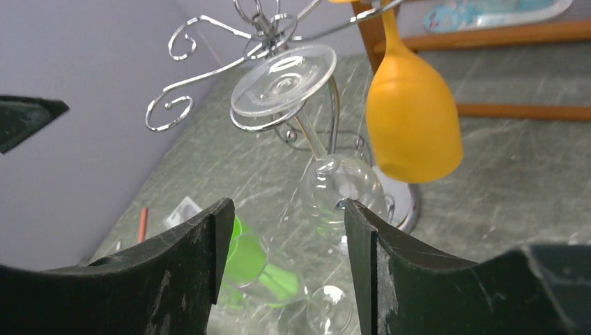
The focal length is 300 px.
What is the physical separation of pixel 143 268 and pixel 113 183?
2.881 ft

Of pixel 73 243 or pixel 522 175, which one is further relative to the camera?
pixel 73 243

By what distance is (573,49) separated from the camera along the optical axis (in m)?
0.481

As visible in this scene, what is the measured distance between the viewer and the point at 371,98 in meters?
0.254

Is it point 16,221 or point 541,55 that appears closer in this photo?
point 541,55

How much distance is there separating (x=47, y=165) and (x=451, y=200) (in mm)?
843

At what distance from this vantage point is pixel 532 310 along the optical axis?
0.033 m

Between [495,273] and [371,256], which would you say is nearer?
[495,273]

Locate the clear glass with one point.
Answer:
(341,188)

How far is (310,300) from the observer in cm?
44.5

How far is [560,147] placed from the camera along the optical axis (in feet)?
1.343

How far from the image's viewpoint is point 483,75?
534 millimetres

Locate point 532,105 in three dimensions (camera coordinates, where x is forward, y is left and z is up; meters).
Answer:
(0.449, -0.348, 0.091)

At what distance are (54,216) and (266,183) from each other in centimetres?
52.7

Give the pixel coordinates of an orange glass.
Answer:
(411, 118)

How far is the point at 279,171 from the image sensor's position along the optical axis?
2.071 feet

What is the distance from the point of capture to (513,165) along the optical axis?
1.390ft

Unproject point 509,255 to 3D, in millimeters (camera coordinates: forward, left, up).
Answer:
(36, -25, -11)

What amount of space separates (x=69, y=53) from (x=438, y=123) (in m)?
0.830
